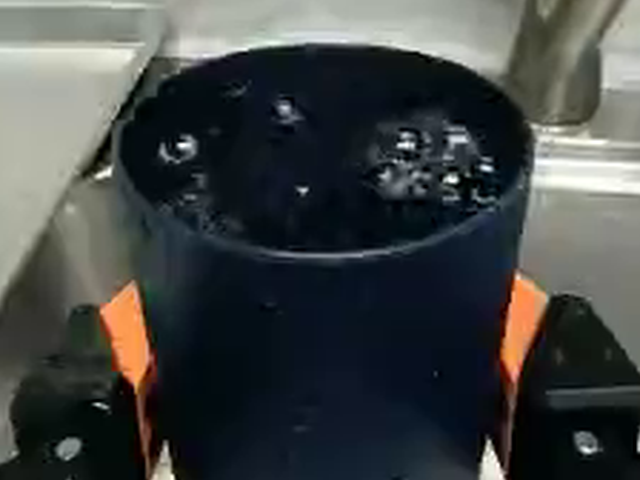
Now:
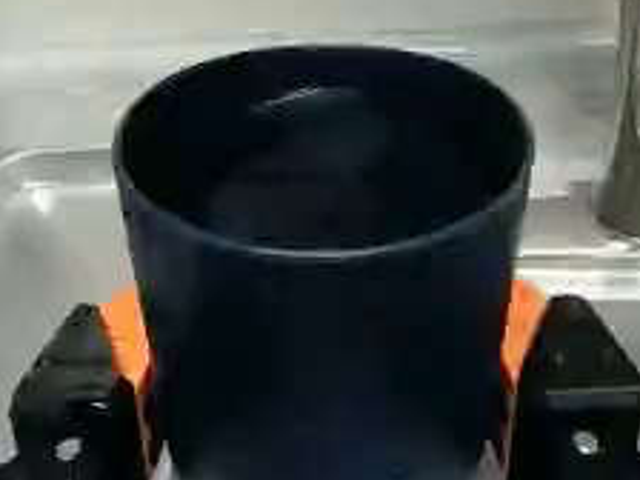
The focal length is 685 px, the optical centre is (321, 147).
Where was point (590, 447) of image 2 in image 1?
on the gripper
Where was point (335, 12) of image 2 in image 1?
out of view
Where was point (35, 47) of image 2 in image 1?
out of view
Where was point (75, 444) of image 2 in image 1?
on the gripper
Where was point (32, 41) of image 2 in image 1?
out of view
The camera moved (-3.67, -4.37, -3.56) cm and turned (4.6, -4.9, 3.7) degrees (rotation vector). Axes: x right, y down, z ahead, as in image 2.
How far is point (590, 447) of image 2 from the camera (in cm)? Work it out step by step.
In image 1: it moves with the camera, so can't triangulate
Depth ≈ 12.2 cm
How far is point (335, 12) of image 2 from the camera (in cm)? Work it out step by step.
In image 1: out of view, so can't triangulate
Depth ≈ 47.9 cm
